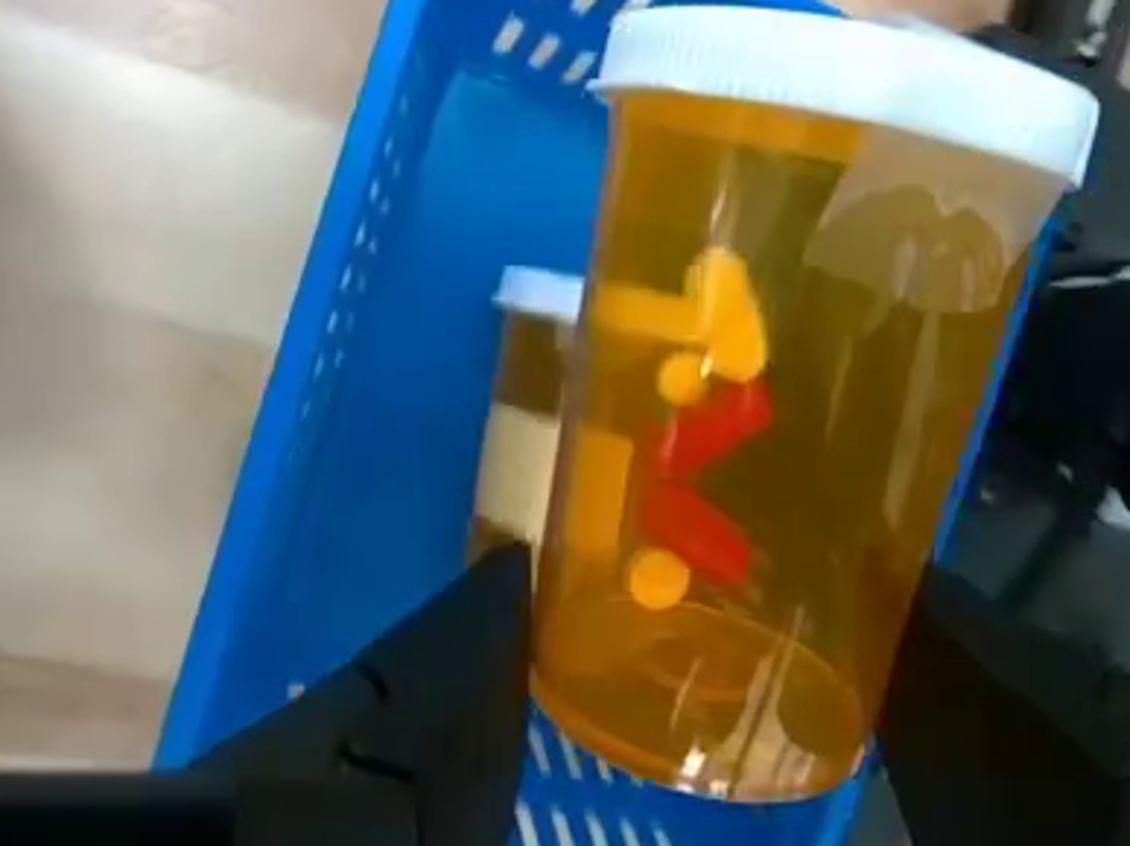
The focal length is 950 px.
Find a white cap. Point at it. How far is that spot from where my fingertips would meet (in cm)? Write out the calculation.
Where the fingertips would meet: at (702, 582), depth ≈ 10.9 cm
White cap: at (845, 83), depth ≈ 7.1 cm
Ahead = object depth − fingertip depth = 7.1 − 10.9 = -3.8 cm
Right of the fingertips ≈ 0.7 cm
Down from the fingertips ≈ -4.4 cm
Distance = √(ahead² + right² + down²) = √((-3.8)² + 0.7² + (-4.4)²) = 5.9 cm
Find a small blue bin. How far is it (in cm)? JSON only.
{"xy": [360, 392], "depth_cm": 18.7}
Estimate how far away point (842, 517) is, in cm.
8.1
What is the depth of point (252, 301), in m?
0.185
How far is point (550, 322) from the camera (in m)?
0.164
